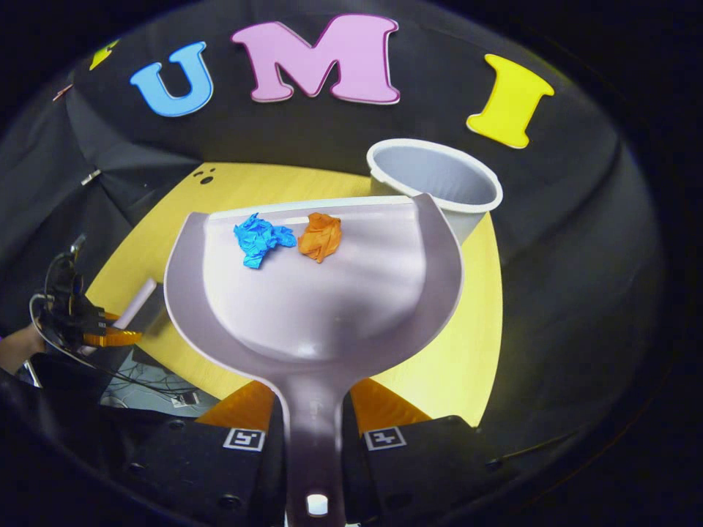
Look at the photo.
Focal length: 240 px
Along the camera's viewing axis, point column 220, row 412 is 0.074 metres out.
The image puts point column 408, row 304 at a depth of 0.167 metres.
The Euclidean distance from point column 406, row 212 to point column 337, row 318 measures 0.113 metres.
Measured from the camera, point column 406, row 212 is 0.191 metres away.
